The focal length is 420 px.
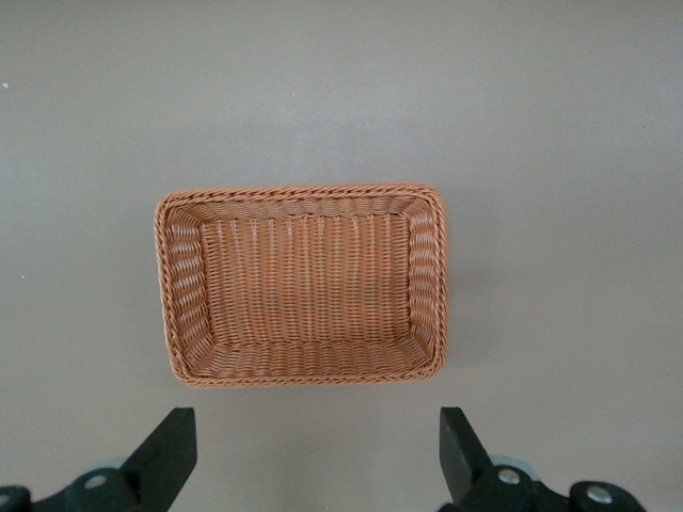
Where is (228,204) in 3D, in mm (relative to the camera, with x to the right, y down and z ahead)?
(-137, -67, 490)

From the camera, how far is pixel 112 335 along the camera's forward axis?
0.556 m

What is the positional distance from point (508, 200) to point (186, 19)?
1.509ft

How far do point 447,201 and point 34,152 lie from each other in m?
0.530

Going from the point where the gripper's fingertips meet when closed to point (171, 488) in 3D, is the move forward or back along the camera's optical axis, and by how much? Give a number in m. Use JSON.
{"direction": "back", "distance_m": 0.034}

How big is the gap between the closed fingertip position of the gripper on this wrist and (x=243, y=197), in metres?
0.357

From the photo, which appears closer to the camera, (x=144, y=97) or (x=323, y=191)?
(x=323, y=191)

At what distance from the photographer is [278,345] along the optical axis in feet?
1.840

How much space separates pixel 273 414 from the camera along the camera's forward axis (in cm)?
57.4

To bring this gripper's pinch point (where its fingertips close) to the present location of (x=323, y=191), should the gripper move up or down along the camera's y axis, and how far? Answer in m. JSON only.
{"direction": "up", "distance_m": 0.142}

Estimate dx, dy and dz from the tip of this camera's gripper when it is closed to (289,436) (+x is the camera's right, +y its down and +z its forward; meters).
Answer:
(-0.067, 0.185, 0.415)

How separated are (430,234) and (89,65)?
466 mm

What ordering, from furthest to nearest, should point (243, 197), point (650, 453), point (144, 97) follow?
1. point (650, 453)
2. point (144, 97)
3. point (243, 197)

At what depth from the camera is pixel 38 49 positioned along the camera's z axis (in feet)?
1.642

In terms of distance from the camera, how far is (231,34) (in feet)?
1.644

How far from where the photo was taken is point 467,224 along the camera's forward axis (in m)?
0.541

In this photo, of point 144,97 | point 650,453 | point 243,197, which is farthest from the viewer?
point 650,453

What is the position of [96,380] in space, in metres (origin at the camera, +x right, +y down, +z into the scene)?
(-0.342, 0.165, 0.566)

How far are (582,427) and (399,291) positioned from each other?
0.332m

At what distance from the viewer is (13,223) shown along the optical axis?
0.532 metres

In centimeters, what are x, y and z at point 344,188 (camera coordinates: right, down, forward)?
(-0.1, -8.4, 48.0)

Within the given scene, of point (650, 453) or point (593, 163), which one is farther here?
point (650, 453)

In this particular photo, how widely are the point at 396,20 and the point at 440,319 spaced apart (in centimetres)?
36.8

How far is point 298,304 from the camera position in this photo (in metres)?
0.554

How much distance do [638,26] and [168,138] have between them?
0.600m

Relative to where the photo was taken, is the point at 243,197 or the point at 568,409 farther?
the point at 568,409

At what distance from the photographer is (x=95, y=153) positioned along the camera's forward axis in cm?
52.0
